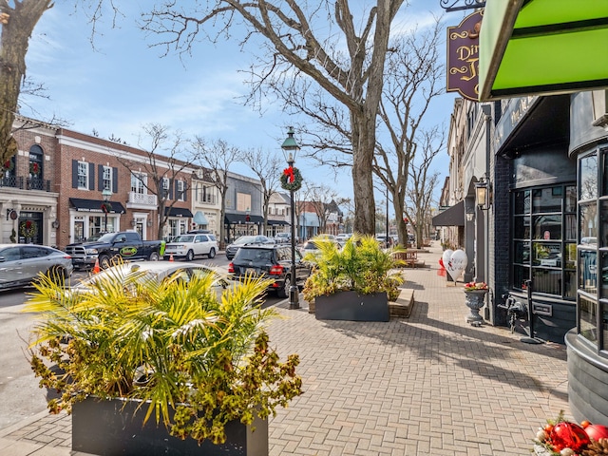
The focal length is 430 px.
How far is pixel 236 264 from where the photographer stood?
1287 cm

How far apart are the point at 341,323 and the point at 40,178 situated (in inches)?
1026

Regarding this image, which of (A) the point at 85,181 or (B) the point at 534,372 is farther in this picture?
(A) the point at 85,181

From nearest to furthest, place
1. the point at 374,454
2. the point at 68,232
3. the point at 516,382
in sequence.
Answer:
the point at 374,454, the point at 516,382, the point at 68,232

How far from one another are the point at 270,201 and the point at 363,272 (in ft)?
181

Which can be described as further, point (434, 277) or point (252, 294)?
point (434, 277)

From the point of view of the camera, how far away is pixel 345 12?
468 inches

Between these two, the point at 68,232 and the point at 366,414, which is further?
the point at 68,232

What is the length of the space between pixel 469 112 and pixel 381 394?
14.1 metres

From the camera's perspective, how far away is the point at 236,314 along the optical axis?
3.18 meters

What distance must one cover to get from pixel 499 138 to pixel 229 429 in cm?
725

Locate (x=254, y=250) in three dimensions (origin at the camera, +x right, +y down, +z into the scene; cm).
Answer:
(-153, 69, 1329)

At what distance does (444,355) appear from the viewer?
22.1 feet

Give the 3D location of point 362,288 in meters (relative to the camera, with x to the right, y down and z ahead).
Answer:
(1.26, 1.30, 9.35)

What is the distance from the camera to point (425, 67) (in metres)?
22.5

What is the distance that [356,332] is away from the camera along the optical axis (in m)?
8.30

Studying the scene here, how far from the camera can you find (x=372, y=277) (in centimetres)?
946

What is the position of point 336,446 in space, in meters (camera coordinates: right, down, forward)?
(0.29, 1.97, 3.88)

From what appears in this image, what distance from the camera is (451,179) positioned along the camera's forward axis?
36188 millimetres

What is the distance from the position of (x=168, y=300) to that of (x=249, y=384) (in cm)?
88

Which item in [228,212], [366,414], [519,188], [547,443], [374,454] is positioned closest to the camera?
[547,443]

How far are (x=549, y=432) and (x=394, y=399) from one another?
211cm

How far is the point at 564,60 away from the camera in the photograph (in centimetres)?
286
